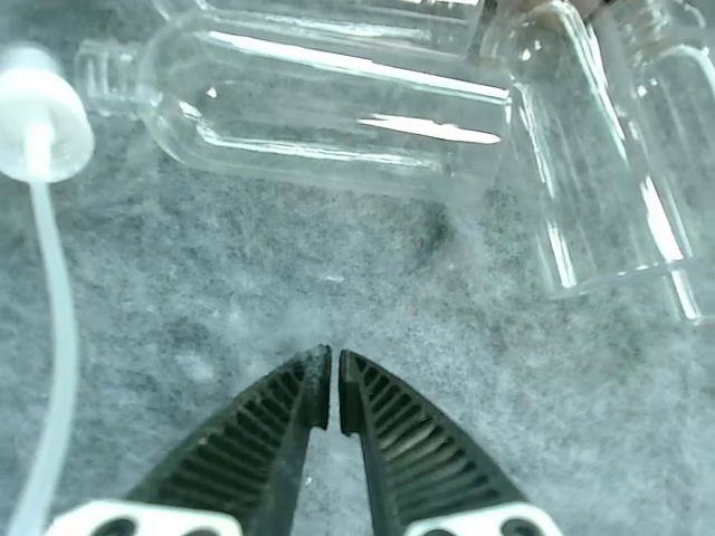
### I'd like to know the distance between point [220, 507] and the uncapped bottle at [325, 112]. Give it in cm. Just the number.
12.3

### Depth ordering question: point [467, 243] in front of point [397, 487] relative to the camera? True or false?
False

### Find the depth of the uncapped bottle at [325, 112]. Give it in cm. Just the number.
16.4

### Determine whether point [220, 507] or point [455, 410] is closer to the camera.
point [220, 507]

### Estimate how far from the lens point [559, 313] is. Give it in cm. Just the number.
16.6

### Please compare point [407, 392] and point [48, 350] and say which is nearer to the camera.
point [407, 392]

